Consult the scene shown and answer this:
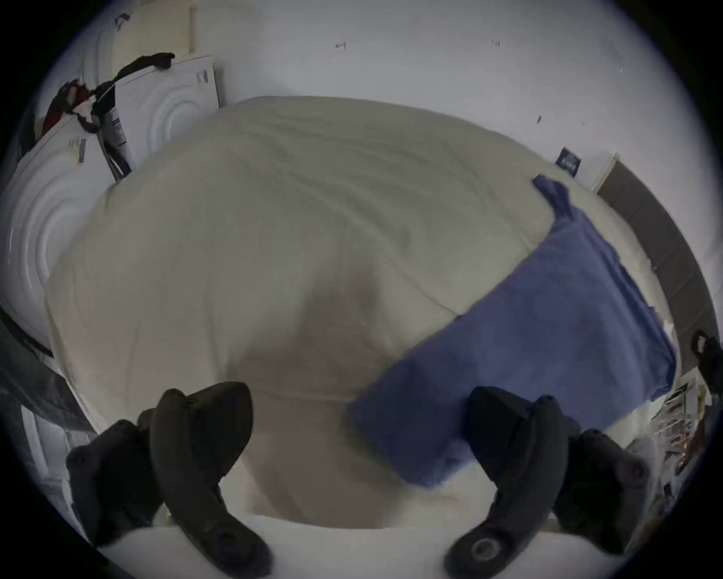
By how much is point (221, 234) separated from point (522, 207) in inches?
15.54

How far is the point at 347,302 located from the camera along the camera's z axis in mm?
142

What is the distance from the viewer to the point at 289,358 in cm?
11.8

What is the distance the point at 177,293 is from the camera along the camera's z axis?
13.0cm

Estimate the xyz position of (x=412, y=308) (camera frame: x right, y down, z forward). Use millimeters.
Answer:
(35, 12, 145)

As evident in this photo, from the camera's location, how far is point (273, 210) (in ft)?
0.608

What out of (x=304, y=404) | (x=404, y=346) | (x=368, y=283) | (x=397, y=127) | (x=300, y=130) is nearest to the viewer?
(x=304, y=404)

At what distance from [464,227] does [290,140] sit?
30.4 centimetres

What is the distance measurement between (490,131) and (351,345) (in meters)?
1.065

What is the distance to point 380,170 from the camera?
24.3cm

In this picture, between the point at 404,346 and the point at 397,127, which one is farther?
the point at 397,127

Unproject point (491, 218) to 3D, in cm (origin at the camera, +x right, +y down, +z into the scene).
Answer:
(15.7, -8.8, 21.9)

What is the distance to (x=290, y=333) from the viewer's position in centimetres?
12.6

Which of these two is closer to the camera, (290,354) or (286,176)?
(290,354)

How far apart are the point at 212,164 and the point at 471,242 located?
38.3 cm

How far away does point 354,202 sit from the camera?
19.9 centimetres

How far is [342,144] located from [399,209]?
180 mm

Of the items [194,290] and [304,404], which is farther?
[194,290]

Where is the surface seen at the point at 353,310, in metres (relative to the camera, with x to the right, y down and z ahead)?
(-0.006, 0.013, 0.139)

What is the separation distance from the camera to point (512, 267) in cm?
17.9

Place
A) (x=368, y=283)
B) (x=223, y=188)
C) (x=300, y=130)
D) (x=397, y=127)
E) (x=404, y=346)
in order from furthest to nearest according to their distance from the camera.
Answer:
(x=397, y=127) > (x=300, y=130) > (x=223, y=188) > (x=368, y=283) > (x=404, y=346)

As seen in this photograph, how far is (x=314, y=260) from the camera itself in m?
0.158

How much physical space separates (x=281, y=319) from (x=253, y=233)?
90mm
